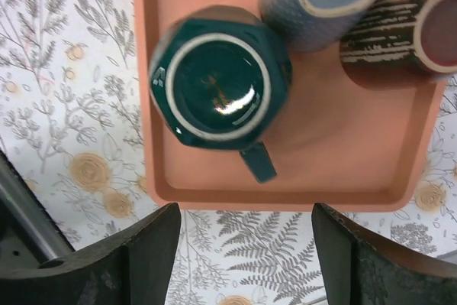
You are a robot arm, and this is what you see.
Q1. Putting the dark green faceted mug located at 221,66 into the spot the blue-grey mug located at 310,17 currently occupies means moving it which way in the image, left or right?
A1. right

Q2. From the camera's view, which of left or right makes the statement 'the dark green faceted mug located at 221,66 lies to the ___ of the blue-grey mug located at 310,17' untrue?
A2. right

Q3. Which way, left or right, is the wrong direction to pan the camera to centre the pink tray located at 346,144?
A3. left

